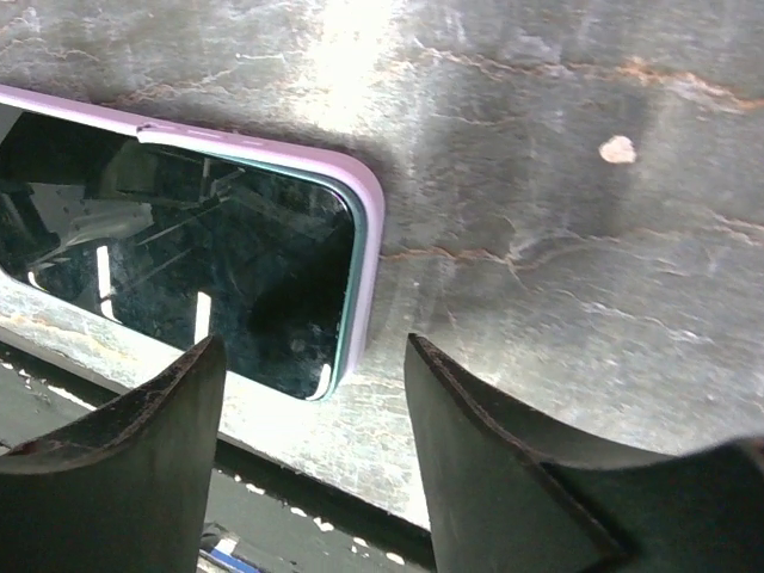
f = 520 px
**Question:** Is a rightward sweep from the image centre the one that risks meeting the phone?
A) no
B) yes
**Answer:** A

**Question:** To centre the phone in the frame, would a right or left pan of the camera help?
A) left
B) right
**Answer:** A

